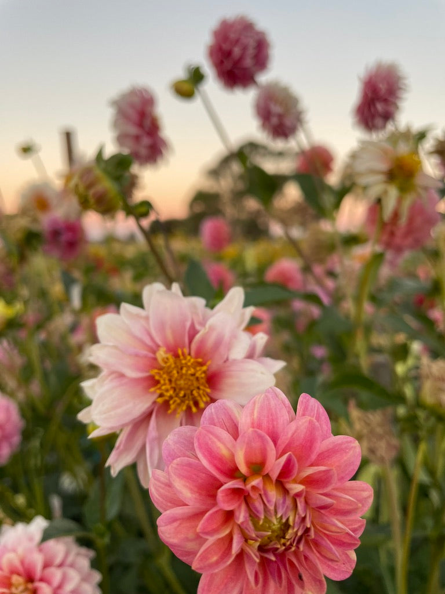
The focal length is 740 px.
Q1. Using depth, how far is the pale pink dahlia at (170, 370) from the green leaf at (198, 281)?
(a) 19 centimetres (b) 28 centimetres (c) 13 centimetres
A1. c

Q2. Using depth, how far is the spot at pixel (185, 399) from the spot at pixel (222, 500)?
(a) 1 centimetre (b) 2 centimetres (c) 7 centimetres (d) 4 centimetres
A2. c

Q3. Using depth, how far is the spot at pixel (229, 368) from the flower center disc at (181, 381)?
(a) 2 centimetres (b) 4 centimetres (c) 5 centimetres
A3. a

Q4. Taking 59 centimetres as the threshold, is the flower center disc at (181, 381) beyond it from the camera?
(a) No (b) Yes
A4. a

Q5. Please tell me the depth of the spot at pixel (294, 424) as seen from the camera.
(a) 19 centimetres (b) 28 centimetres (c) 42 centimetres (d) 13 centimetres
A5. b

Q6. What depth does the camera see the green leaf at (198, 281) at?
(a) 223 centimetres (b) 46 centimetres (c) 488 centimetres (d) 102 centimetres
A6. b

Q7. What's the camera depth reading for the spot at pixel (222, 500)?
(a) 16 centimetres (b) 28 centimetres
A7. b

